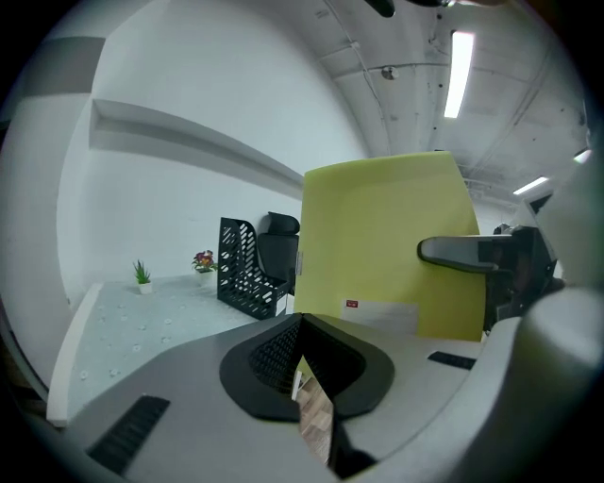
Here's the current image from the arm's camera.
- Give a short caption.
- Robot gripper holding up a yellow folder
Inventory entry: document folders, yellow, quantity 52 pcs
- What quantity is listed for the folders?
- The listed quantity is 52 pcs.
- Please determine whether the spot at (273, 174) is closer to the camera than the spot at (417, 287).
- No
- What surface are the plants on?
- A pale tabletop by a white wall
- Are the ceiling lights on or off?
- On
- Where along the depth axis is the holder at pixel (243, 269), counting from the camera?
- 43.6 cm
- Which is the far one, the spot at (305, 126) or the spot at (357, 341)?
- The spot at (305, 126)
